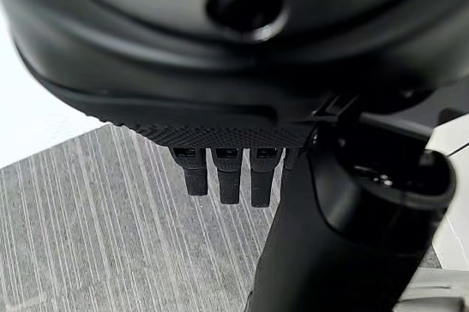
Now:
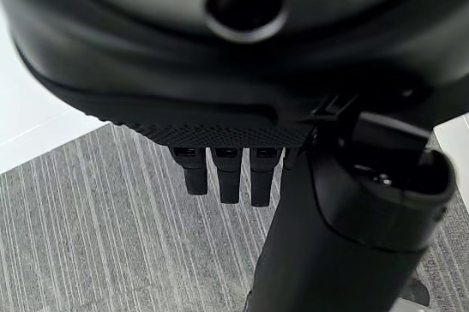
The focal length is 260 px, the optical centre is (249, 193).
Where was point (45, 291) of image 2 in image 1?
[41, 278]
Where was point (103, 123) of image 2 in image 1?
[103, 123]
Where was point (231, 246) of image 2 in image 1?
[221, 229]
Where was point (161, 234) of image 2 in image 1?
[157, 220]
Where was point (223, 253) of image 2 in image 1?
[214, 235]
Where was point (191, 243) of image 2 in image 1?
[185, 228]
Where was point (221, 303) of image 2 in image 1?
[212, 279]
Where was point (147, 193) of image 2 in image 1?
[144, 185]
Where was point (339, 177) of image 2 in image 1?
on the gripper
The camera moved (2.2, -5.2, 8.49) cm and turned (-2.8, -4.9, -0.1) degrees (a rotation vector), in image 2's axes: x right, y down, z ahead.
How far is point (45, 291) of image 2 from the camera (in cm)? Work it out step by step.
In image 1: (41, 278)
Lens distortion: small
With the camera's turn undone = (41, 278) rotated by (2.8, 4.9, 0.1) degrees = (78, 259)
Disparity in x = 78 − 45 = 33 px
Pixels from centre = 78 − 249 = -171 px
Depth = (focal length × move right − pixels from centre × move ahead) ÷ disparity = (260 × 2.2 − (-171) × 8.49) ÷ 33 = (572 − (-1451.79)) ÷ 33 = 2023.79 ÷ 33 = 61.3 cm
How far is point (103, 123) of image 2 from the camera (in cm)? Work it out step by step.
In image 1: (103, 123)
Lens distortion: small
With the camera's turn undone = (103, 123) rotated by (2.8, 4.9, 0.1) degrees = (129, 112)
Disparity in x = 129 − 103 = 26 px
Pixels from centre = 129 − 249 = -120 px
Depth = (focal length × move right − pixels from centre × move ahead) ÷ disparity = (260 × 2.2 − (-120) × 8.49) ÷ 26 = (572 − (-1018.8)) ÷ 26 = 1590.8 ÷ 26 = 61.2 cm
